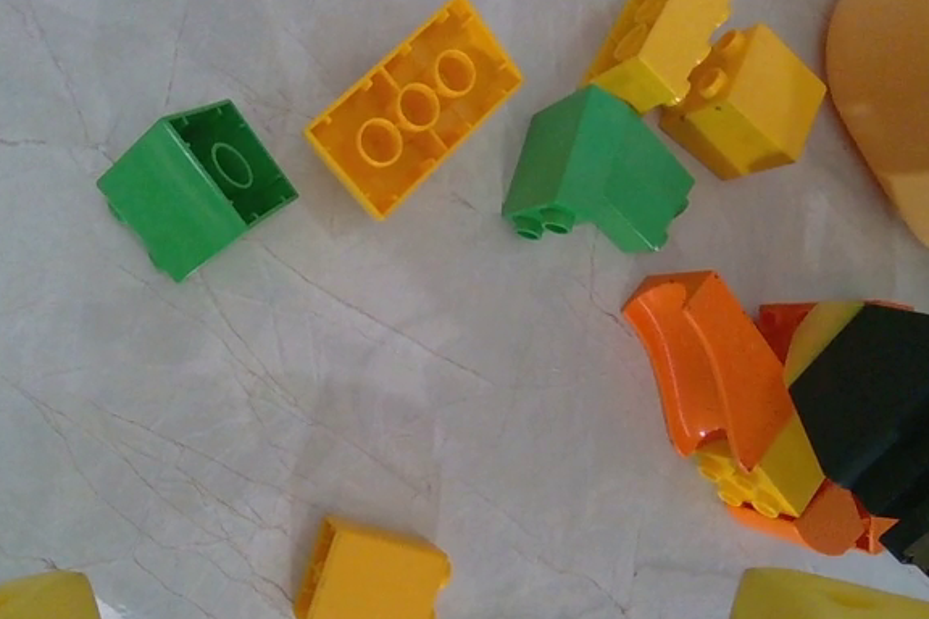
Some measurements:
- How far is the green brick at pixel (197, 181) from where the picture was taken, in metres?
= 0.148
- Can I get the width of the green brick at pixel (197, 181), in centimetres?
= 4.1
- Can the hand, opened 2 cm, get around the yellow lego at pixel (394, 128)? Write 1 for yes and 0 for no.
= 0
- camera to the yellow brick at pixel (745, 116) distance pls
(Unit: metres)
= 0.210
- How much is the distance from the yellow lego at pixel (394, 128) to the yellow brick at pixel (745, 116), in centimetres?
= 12.4
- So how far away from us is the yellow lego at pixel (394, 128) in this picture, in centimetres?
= 17.4
